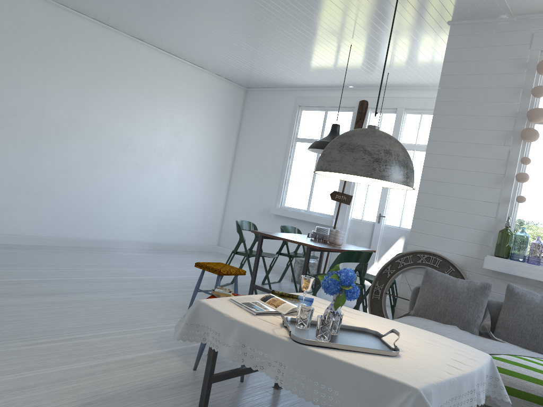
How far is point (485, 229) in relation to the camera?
481 centimetres

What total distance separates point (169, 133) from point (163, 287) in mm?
3848

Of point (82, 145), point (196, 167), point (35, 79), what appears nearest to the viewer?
point (35, 79)

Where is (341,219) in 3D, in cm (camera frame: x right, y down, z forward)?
(127, 14, 855)

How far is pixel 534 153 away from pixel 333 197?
4075mm

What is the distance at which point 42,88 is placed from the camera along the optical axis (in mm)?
7054

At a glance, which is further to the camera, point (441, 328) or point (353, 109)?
point (353, 109)

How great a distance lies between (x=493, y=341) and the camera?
399 cm

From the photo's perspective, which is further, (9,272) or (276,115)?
(276,115)

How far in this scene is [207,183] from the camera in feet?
32.5

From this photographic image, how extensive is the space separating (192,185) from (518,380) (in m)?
7.36

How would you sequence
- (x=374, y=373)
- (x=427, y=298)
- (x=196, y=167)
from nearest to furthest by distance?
(x=374, y=373) → (x=427, y=298) → (x=196, y=167)

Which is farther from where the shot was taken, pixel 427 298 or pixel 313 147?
pixel 313 147

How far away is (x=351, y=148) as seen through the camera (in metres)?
2.57

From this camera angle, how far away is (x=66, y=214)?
301 inches

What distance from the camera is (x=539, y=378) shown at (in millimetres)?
3270

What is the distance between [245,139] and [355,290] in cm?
785

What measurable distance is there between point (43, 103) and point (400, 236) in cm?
601

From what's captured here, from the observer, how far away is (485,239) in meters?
4.80

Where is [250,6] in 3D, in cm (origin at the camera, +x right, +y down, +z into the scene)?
(-27, -254, 581)

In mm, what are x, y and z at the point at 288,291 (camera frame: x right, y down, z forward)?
(271, 1247, 7399)

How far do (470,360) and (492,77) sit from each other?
3.43 meters

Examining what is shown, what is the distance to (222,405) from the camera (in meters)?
3.07
